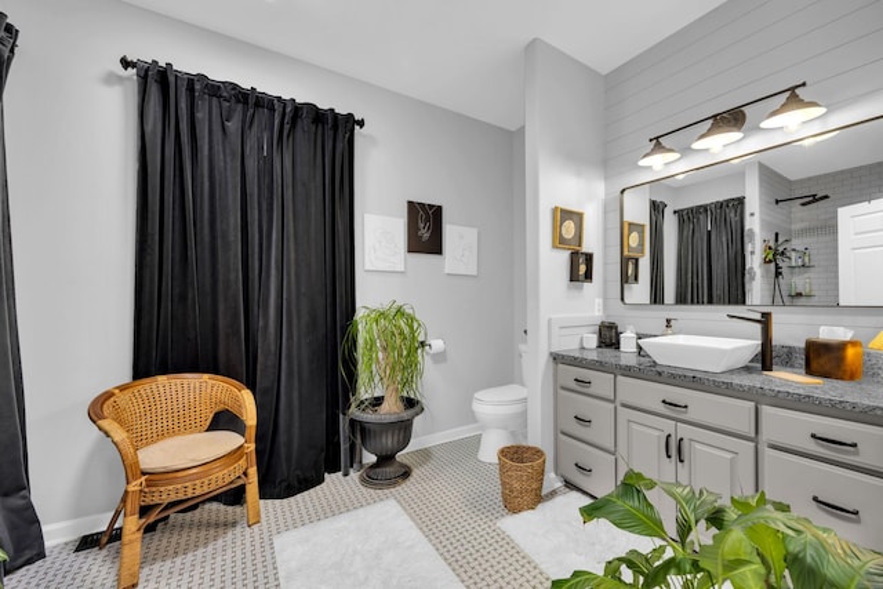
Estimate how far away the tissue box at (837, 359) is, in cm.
154.0
